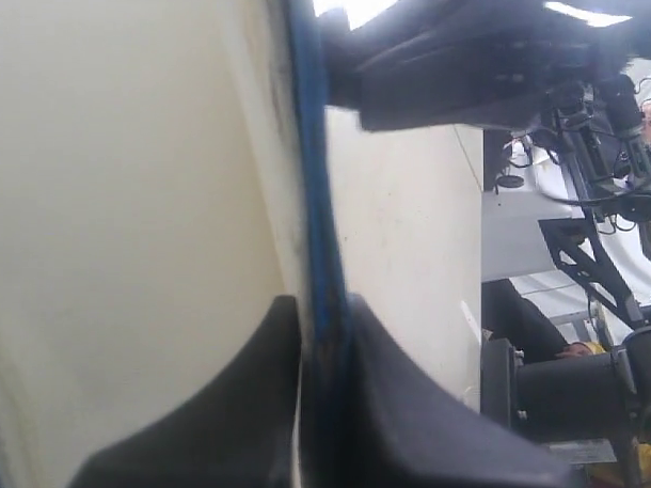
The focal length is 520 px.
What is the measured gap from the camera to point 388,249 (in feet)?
1.28

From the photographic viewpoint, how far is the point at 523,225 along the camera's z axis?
3.718 feet

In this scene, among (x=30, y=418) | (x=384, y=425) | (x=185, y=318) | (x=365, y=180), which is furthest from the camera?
(x=365, y=180)

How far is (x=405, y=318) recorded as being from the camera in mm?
380

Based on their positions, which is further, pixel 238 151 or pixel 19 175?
pixel 238 151

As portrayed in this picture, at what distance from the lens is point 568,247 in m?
1.17

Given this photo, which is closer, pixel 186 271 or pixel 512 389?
pixel 186 271

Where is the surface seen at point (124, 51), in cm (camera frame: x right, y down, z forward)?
(-8.3, -7.9, 21.5)

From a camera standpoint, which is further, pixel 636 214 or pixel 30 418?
pixel 636 214

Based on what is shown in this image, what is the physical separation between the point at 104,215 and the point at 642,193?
1.06 metres

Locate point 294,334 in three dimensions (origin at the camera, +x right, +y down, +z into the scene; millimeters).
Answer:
(-6, 17, 98)

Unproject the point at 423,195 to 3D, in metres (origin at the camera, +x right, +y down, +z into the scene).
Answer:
(0.092, -0.045, 0.491)

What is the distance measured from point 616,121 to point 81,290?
3.497ft

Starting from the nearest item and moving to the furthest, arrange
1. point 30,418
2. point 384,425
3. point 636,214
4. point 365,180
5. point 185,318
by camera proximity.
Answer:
1. point 384,425
2. point 30,418
3. point 185,318
4. point 365,180
5. point 636,214

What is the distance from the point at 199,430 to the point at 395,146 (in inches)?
16.57

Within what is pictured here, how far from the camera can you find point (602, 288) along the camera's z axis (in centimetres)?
118.0

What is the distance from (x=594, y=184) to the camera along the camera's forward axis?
104.7 cm

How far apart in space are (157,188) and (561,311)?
2.11 metres

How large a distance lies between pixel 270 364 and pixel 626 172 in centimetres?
112.4

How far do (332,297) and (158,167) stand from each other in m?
0.13

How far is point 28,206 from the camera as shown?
0.16m

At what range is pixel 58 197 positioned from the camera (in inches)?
6.81

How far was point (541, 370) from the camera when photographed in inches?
19.37
